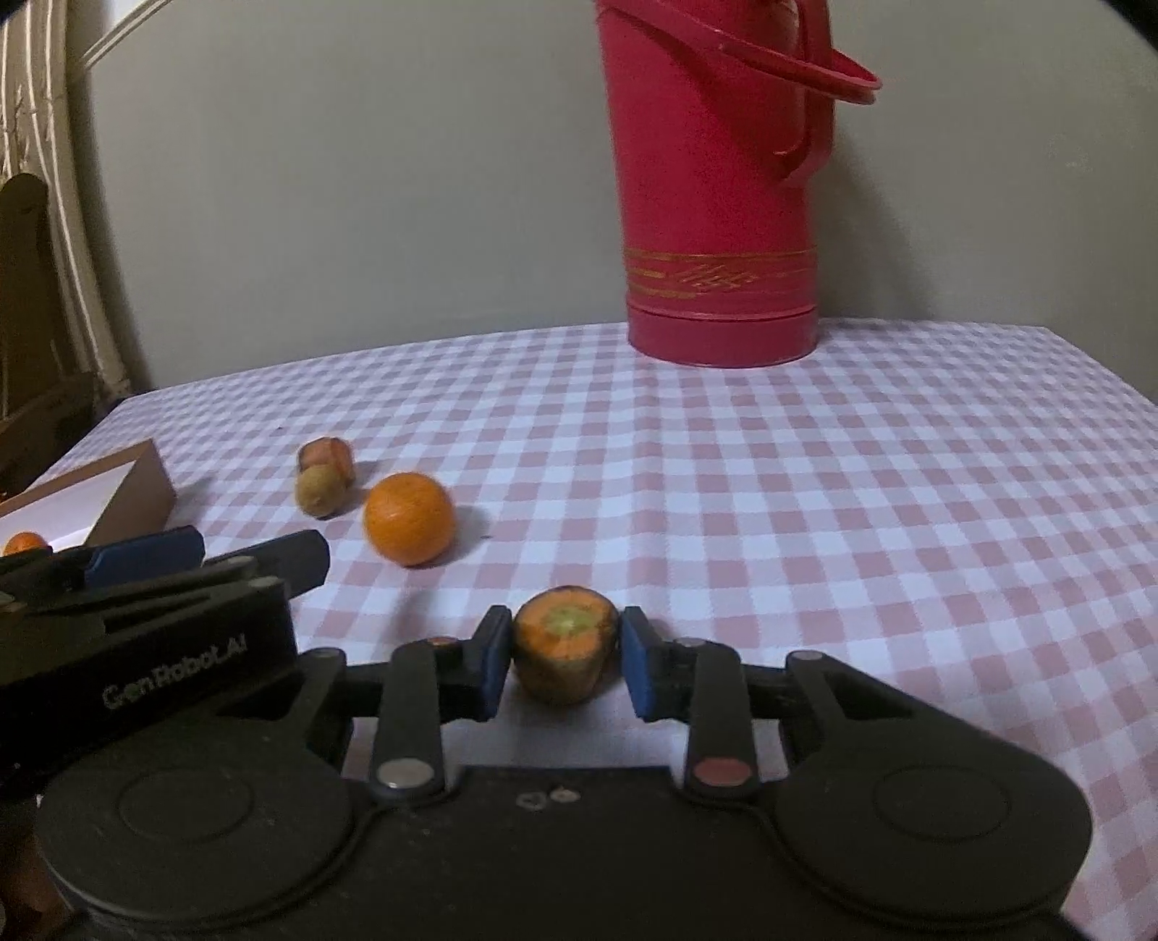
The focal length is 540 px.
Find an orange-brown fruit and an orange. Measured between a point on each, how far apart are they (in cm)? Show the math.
Orange-brown fruit: at (564, 632), depth ≈ 13.0 cm
Orange: at (407, 514), depth ≈ 19.9 cm
Offset across the image ≈ 6.5 cm
Depth offset = 19.9 - 13.0 = 6.9 cm
Total distance = sqrt(offset across the image^2 + depth offset^2) = sqrt(6.5^2 + 6.9^2) = 9.5 cm
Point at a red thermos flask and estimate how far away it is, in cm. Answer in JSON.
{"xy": [721, 93], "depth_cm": 24.8}
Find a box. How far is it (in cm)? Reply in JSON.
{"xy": [114, 498], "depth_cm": 21.0}
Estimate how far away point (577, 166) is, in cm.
41.6
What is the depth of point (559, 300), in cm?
48.7
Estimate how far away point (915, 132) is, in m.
0.335
